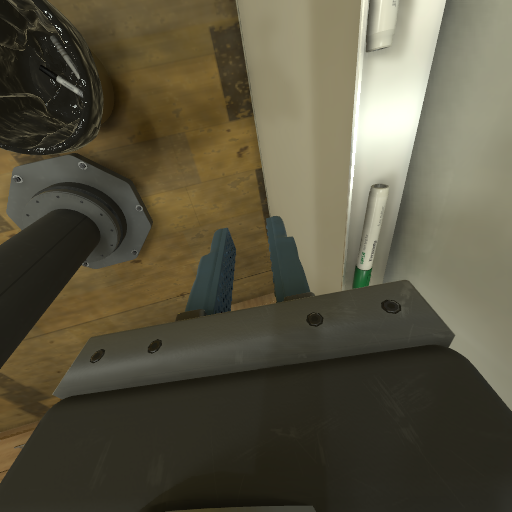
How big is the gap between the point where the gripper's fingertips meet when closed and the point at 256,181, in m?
0.85

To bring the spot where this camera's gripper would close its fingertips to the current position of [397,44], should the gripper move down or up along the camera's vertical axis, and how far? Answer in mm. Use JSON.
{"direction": "up", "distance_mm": 138}

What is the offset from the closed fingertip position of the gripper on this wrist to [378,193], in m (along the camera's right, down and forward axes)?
(0.121, -0.044, 0.052)

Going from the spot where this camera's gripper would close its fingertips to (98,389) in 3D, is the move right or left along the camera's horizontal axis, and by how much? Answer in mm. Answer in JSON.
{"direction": "left", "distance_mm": 41}

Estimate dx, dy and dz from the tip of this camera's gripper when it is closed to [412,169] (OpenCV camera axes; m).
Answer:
(0.156, -0.068, 0.054)

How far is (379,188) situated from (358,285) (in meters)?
0.12

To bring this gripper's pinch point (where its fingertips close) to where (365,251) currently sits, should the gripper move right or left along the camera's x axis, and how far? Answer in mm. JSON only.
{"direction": "right", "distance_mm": 129}

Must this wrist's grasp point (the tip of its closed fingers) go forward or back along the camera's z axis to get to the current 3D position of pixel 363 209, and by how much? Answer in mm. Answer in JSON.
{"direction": "forward", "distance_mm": 76}

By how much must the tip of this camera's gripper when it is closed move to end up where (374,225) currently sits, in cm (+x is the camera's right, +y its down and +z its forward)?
(12.7, -1.6, 7.0)

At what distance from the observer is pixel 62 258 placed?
0.59 m

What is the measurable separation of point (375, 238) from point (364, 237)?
0.035ft

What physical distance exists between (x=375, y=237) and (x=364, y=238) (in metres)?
0.01

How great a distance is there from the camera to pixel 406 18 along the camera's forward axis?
0.15 meters

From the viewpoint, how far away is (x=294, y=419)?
0.04m

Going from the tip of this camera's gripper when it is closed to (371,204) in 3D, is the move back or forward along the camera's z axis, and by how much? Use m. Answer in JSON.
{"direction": "forward", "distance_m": 0.061}

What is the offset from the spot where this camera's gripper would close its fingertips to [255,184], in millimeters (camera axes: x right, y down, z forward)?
(2, -303, 801)

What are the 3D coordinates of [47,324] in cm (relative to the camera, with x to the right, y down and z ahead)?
(-110.5, 36.3, 113.6)

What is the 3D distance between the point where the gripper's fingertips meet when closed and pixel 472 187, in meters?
0.17

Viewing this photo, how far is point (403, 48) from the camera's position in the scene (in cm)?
15.8

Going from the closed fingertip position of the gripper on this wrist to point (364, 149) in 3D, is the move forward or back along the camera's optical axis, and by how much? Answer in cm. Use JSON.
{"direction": "forward", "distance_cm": 4.0}
